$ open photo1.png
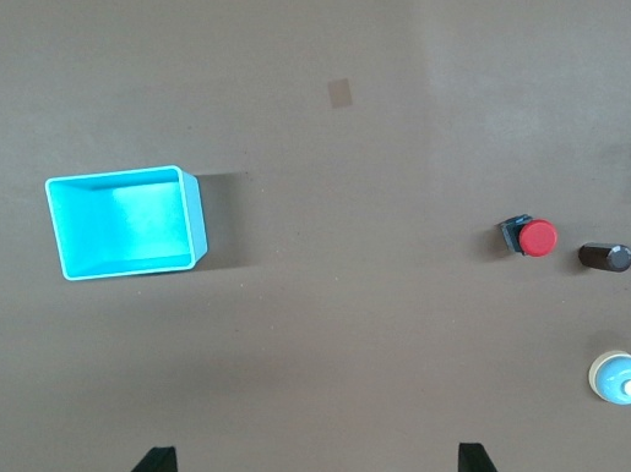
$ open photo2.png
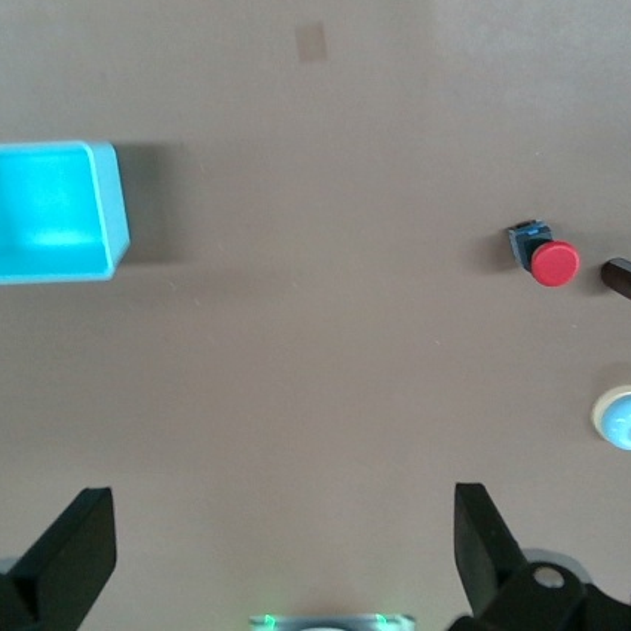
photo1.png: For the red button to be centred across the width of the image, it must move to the left.
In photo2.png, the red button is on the right.
